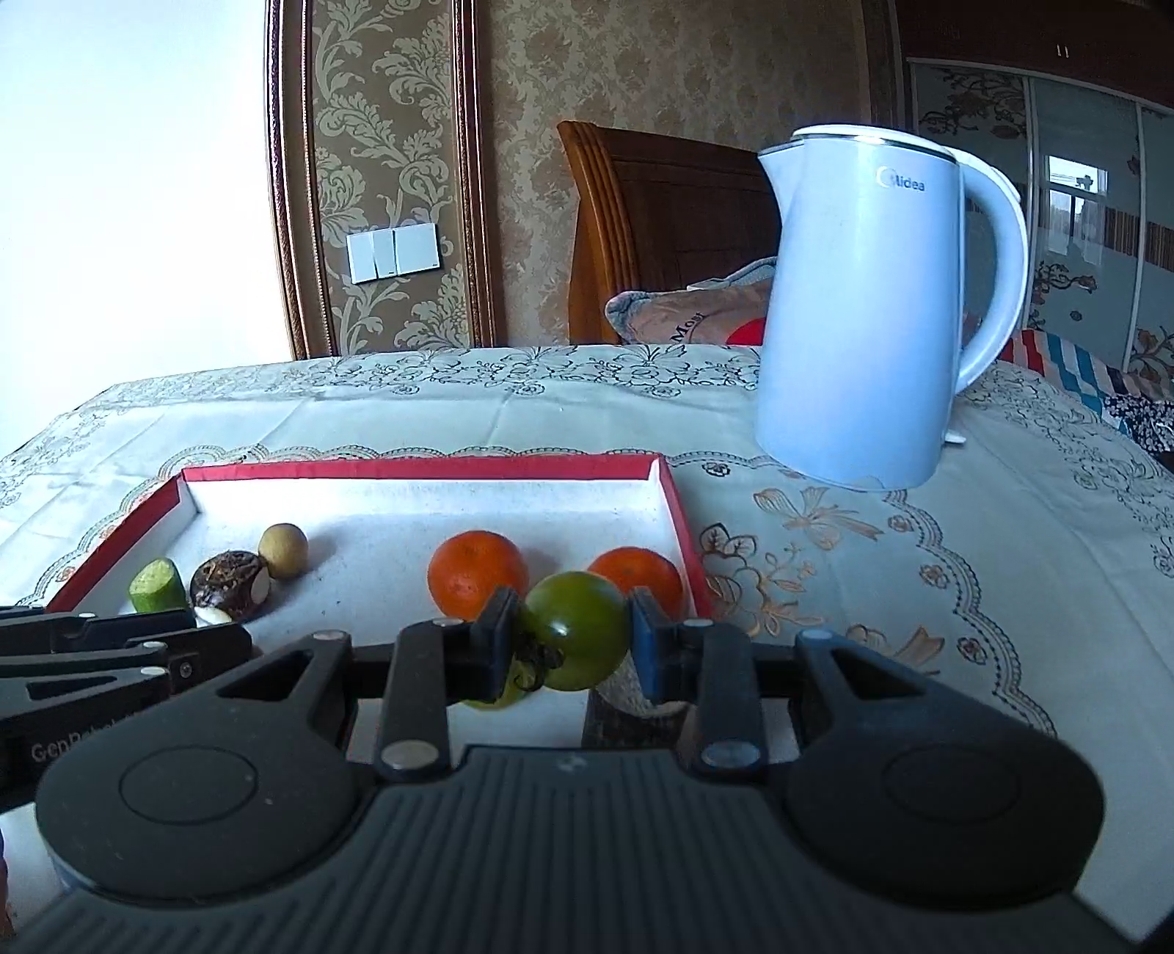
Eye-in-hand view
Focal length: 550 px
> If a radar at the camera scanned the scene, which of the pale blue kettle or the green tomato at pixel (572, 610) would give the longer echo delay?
the pale blue kettle
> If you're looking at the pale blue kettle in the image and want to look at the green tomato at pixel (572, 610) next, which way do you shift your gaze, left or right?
left
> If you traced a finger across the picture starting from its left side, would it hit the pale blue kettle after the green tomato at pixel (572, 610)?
yes
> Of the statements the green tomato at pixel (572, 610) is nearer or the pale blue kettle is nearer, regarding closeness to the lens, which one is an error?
the pale blue kettle is nearer
